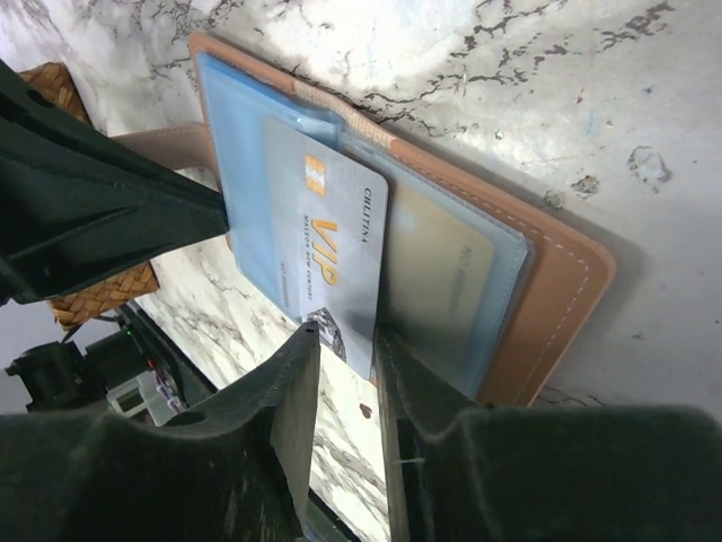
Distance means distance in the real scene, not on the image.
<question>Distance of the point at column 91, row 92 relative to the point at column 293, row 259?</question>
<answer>The point at column 293, row 259 and the point at column 91, row 92 sit about 0.239 meters from each other.</answer>
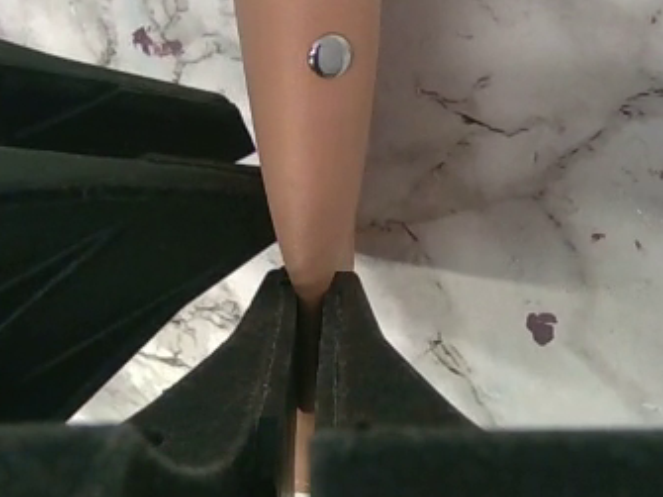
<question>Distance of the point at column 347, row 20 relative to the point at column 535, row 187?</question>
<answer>The point at column 535, row 187 and the point at column 347, row 20 sit about 0.077 meters from each other.</answer>
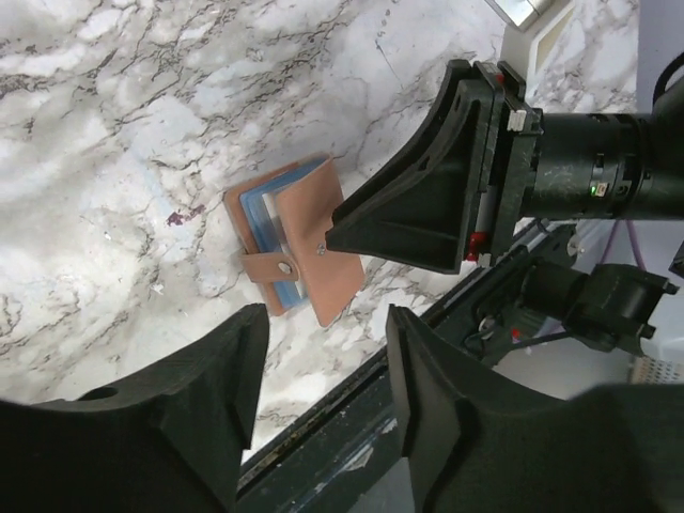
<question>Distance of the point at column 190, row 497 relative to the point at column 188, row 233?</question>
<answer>The point at column 188, row 233 and the point at column 190, row 497 sit about 0.217 meters from each other.</answer>
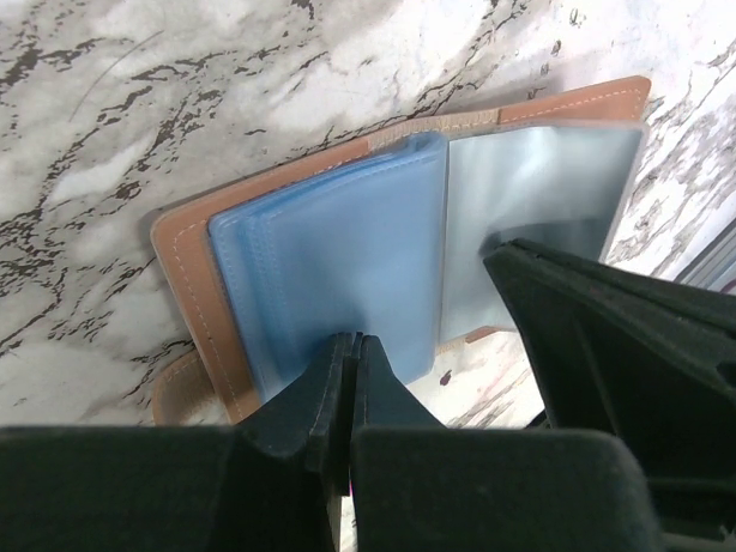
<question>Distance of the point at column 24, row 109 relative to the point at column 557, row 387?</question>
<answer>The point at column 557, row 387 and the point at column 24, row 109 sit about 0.157 meters from each other.</answer>
